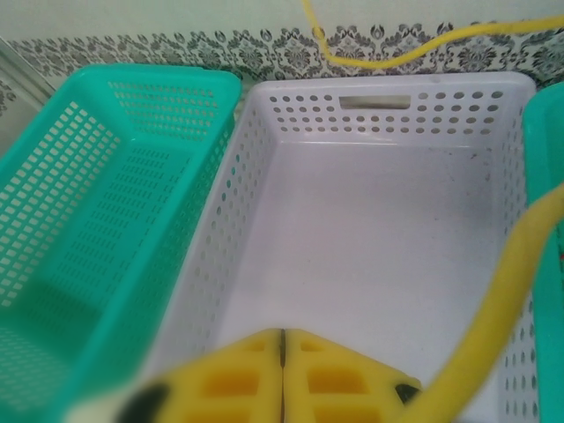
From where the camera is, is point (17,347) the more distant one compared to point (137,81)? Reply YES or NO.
NO
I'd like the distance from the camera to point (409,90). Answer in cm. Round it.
around 31 cm
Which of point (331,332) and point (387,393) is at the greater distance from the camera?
point (331,332)
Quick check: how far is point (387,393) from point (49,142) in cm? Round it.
around 48 cm
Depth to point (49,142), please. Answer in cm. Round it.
around 42 cm
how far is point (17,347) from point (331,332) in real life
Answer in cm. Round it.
around 32 cm
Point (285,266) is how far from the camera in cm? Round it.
around 35 cm
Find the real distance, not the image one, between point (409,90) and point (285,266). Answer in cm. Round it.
around 20 cm
